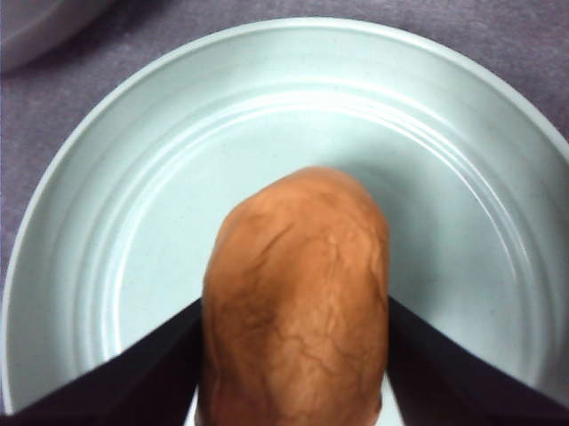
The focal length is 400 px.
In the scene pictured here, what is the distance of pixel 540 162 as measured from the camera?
11.9 centimetres

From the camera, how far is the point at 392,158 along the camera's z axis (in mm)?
143

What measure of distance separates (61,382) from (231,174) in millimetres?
99

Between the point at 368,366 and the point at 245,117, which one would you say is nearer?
the point at 368,366

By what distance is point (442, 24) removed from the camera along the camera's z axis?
0.493 ft

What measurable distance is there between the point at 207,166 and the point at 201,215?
0.019 m

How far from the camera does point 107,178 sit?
6.14 inches

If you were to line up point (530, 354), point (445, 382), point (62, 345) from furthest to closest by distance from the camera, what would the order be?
point (62, 345)
point (530, 354)
point (445, 382)

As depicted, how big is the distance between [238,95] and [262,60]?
16 mm

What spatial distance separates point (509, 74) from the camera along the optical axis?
0.469 feet

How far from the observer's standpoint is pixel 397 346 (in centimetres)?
10.4

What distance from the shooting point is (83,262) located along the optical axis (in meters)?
0.158

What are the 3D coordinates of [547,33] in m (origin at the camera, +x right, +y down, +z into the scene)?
(0.090, -0.063, 0.142)

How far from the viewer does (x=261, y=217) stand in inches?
3.60

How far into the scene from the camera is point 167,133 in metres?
0.155

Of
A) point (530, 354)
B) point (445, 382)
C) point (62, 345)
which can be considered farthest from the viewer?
point (62, 345)

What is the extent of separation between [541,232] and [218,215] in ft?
0.363

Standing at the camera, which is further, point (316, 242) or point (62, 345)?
point (62, 345)

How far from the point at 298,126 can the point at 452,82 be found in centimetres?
5.5

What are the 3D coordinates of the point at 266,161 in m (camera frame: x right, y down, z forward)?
(-0.010, -0.019, 0.154)

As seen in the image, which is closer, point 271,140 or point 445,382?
point 445,382

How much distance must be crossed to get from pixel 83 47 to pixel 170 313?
127 mm

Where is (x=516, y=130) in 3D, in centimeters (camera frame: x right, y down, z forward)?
(6.7, -2.4, 12.1)
